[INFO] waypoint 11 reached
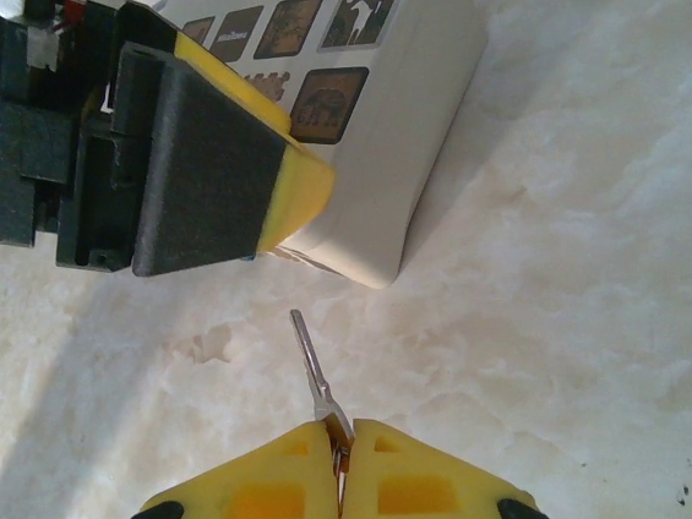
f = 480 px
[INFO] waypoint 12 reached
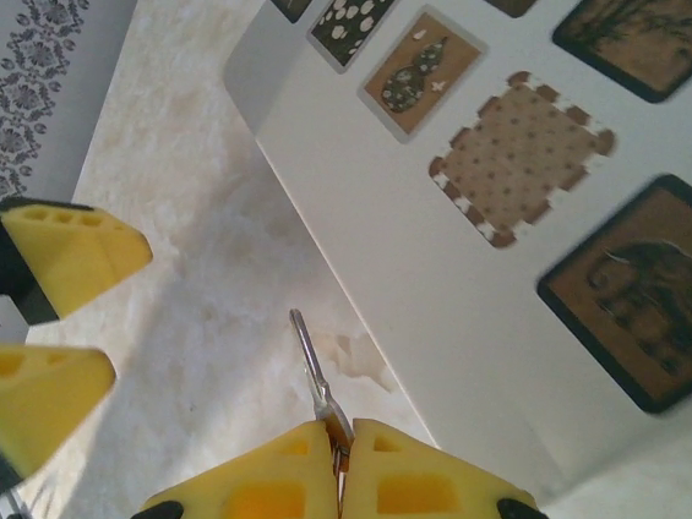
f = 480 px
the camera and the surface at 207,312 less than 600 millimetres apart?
yep
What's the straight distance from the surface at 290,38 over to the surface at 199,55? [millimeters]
roughly 290 millimetres
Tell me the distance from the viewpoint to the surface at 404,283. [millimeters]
roughly 148 millimetres
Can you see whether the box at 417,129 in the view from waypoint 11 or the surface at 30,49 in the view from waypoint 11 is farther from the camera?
the box at 417,129 in the view from waypoint 11
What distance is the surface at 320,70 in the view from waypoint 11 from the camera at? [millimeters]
roughly 233 millimetres
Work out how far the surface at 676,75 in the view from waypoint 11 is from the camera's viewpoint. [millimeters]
roughly 226 millimetres
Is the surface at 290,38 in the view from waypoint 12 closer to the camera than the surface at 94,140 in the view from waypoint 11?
nope
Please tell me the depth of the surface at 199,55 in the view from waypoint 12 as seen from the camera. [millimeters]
roughly 465 millimetres
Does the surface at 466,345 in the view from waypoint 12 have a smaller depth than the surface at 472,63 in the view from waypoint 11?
yep
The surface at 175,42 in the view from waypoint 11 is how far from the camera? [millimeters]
roughly 196 millimetres
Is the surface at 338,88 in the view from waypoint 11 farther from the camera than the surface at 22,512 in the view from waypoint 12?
nope
